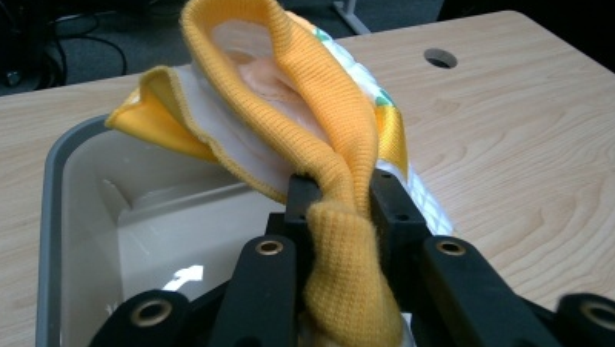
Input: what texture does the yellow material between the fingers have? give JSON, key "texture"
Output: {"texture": "ribbed knit"}
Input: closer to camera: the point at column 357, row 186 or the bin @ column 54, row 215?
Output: point at column 357, row 186
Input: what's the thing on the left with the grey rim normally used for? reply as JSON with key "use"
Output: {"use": "holding or storing items"}
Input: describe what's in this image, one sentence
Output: A black gripper is pinching a yellow and white fabric item with knitted trim, above a wood-look table with a pale grey-rimmed bin on it.
